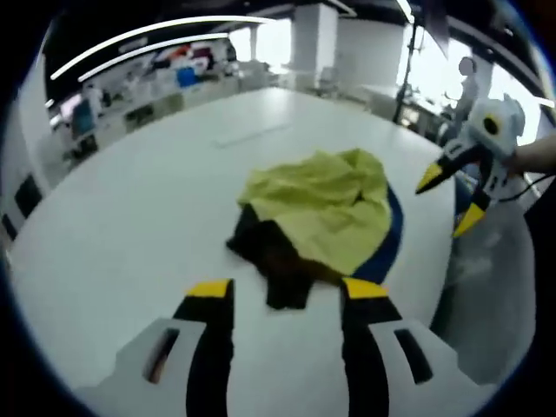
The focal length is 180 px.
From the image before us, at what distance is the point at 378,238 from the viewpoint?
24.8cm

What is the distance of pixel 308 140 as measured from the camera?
0.497m

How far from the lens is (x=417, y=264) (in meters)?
0.226

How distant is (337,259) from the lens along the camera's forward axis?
0.761 feet

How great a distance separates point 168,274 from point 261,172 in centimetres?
24.9

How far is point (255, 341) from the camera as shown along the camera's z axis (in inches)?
6.27

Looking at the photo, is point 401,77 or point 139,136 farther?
point 401,77

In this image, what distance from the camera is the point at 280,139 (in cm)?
49.5

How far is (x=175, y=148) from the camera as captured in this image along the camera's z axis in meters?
0.465

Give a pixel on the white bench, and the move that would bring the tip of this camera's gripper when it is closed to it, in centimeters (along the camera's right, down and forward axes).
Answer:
(131, 200), offset (-33.4, -5.8, 18.0)

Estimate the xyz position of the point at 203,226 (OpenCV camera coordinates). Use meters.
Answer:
(-0.128, 0.036, 0.272)

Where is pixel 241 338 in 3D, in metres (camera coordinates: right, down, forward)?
(-0.048, 0.149, 0.161)

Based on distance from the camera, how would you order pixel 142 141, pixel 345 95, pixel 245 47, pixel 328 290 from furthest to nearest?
pixel 245 47 > pixel 345 95 > pixel 142 141 > pixel 328 290

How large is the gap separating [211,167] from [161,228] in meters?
0.184

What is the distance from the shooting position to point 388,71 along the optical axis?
10.361 feet

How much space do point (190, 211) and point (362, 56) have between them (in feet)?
17.390

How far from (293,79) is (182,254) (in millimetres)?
3276

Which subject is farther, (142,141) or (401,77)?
(401,77)
